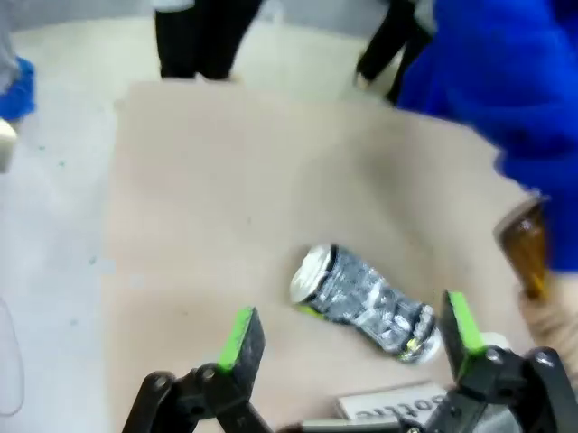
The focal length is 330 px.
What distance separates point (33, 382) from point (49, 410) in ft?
0.394

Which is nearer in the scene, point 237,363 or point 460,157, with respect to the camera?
point 237,363

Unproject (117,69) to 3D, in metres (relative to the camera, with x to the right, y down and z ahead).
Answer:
(-0.750, -0.669, 1.191)

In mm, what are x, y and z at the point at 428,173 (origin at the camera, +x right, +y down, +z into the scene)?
(160, -55, 350)

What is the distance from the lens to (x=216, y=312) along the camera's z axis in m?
0.264

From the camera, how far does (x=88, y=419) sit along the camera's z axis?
87.2 cm

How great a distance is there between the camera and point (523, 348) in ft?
1.121

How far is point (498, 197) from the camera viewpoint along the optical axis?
0.377 m

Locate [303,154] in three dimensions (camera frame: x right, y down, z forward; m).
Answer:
(0.015, -0.065, 0.315)

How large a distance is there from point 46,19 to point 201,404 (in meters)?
2.080

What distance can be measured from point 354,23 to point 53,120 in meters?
1.588

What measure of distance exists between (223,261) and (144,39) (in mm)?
1452

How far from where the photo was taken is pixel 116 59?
1202 millimetres

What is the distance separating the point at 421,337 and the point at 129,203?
0.909ft

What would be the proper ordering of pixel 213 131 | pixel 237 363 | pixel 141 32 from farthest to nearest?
pixel 141 32
pixel 213 131
pixel 237 363

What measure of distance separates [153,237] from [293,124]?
173 mm

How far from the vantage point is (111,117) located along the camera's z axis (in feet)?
3.729

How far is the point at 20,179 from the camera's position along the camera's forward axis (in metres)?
0.989

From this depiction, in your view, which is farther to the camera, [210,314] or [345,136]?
[345,136]

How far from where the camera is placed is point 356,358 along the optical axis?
0.285m

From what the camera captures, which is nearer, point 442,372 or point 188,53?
point 442,372

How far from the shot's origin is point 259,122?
311mm

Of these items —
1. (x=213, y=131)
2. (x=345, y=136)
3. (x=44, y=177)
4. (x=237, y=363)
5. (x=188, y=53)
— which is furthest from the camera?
(x=44, y=177)
